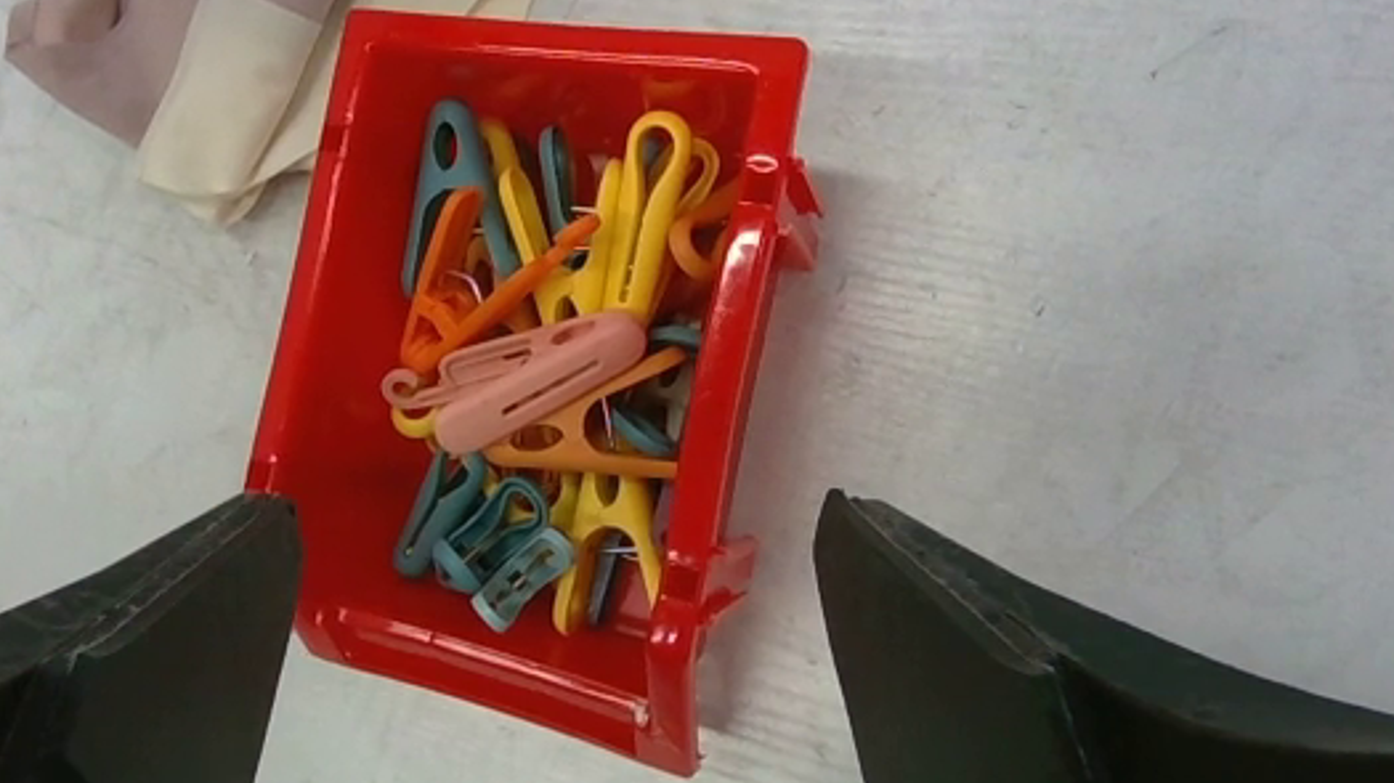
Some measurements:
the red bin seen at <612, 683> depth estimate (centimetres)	26.8
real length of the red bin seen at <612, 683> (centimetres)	17.8
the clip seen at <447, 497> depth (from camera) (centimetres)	30.1
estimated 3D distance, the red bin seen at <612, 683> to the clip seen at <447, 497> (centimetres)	7.1
